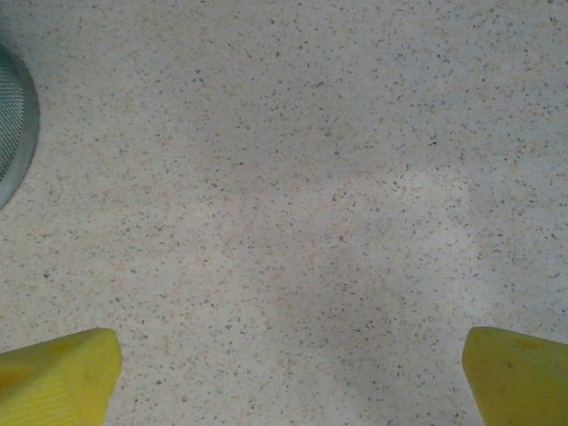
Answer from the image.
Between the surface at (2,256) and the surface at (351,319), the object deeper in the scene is the surface at (2,256).
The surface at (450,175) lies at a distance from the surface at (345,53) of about 5 inches.
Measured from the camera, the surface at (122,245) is 11 inches away.
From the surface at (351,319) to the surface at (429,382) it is 3 inches.
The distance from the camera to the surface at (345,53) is 11 inches.
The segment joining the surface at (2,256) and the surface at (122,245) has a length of 5 inches.
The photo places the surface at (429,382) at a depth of 9 inches.
